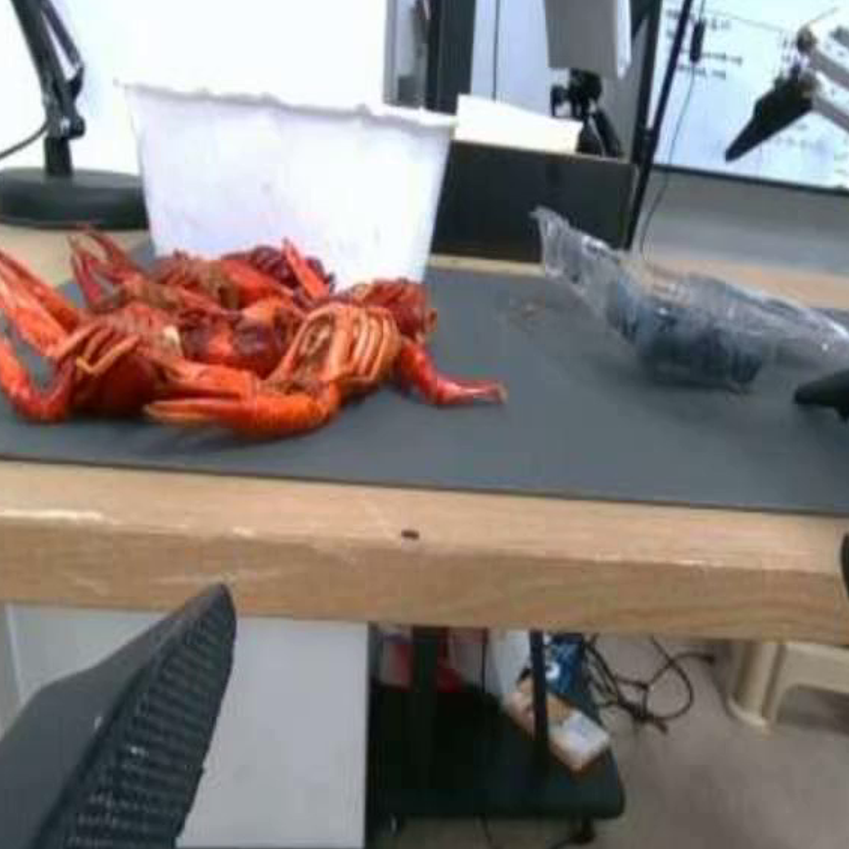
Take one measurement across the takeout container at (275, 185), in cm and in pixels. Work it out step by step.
Physical size ≈ 18.7 cm
Edges: (141, 173), (437, 200)
Size in the image = √((437 − 141)² + (200 − 173)²) = 297 px
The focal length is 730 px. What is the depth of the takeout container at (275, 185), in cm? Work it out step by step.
Depth = focal length × physical size / size in the image = 730 × 18.7 / 297 = 46.0 cm
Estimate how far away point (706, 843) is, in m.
1.269
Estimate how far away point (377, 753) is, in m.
1.230
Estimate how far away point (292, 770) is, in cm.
106.1
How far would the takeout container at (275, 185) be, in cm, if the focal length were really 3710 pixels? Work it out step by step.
Depth = focal length × physical size / size in the image = 3710 × 18.7 / 297 = 233.6 cm
